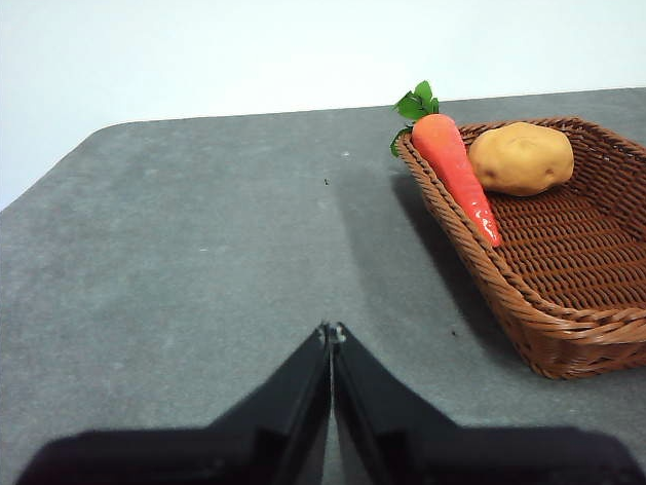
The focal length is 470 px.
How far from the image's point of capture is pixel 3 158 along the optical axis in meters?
0.73

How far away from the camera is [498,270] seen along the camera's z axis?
247 mm

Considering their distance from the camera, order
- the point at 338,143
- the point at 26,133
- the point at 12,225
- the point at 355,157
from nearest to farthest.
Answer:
the point at 12,225 < the point at 355,157 < the point at 338,143 < the point at 26,133

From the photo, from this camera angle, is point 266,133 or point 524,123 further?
point 266,133

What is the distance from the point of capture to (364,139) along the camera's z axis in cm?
61.0

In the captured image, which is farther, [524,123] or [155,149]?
[155,149]

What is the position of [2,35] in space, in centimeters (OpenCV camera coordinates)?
(-43.9, -28.4, 64.5)

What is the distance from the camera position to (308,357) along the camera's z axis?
0.349 feet

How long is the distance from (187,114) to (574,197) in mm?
549

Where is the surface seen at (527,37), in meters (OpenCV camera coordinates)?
(0.305, -0.306, 0.695)

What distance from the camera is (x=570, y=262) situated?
337 mm

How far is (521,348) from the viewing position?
260mm

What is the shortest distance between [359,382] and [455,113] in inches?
25.94

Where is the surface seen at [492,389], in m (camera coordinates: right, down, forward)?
(0.094, 0.081, 0.257)

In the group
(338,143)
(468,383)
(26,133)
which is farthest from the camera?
(26,133)

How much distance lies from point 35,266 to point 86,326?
0.11 metres

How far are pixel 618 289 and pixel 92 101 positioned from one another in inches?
27.81

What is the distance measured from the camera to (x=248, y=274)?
361 millimetres

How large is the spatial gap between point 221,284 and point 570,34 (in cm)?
66.3

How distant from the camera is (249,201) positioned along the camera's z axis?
46.8cm

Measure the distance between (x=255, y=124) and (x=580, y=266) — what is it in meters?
0.49

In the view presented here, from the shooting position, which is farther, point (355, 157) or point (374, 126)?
point (374, 126)

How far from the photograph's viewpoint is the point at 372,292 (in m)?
0.34
